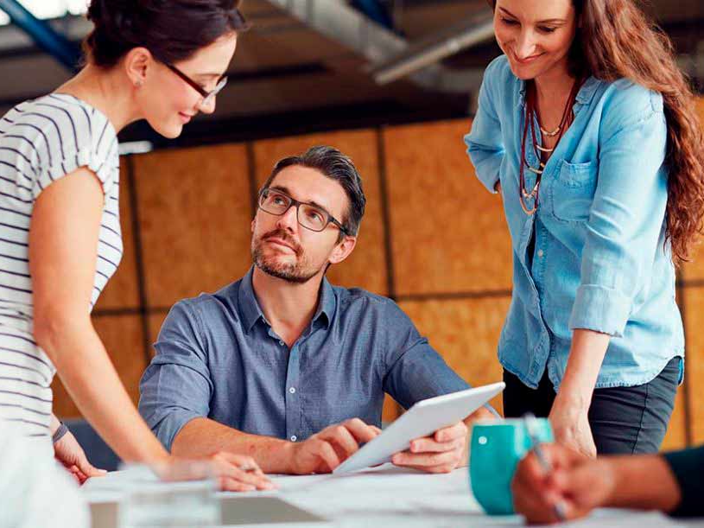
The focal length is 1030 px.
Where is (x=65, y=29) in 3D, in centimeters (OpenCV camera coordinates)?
(-241, -197, 862)

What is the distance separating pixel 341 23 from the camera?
8.09m

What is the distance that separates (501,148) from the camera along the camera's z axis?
242 centimetres

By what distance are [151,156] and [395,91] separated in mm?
4249

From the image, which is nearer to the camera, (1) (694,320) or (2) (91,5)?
(2) (91,5)

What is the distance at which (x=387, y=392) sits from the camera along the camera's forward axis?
2.37 metres

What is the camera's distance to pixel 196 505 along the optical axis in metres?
1.06

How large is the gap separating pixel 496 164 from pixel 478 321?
3.75 m

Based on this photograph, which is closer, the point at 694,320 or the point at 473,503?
the point at 473,503

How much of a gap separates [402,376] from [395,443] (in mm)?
690

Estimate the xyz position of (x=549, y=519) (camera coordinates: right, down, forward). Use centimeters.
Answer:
(22, 29, 115)

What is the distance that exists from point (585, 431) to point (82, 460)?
986mm

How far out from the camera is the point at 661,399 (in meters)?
2.05

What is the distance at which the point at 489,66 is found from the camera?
2359mm

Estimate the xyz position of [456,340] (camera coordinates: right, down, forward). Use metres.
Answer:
(0.62, 0.45, 6.13)

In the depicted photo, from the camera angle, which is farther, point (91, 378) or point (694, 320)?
point (694, 320)

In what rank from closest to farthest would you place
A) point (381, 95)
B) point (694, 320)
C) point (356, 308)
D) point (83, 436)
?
point (356, 308)
point (83, 436)
point (694, 320)
point (381, 95)

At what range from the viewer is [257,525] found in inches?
49.5

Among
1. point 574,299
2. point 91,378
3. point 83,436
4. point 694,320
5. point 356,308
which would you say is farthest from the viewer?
point 694,320

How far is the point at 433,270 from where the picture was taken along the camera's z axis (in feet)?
20.2

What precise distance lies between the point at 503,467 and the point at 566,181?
35.2 inches

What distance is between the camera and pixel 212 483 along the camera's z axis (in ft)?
3.55

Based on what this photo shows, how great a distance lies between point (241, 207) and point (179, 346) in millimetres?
4411
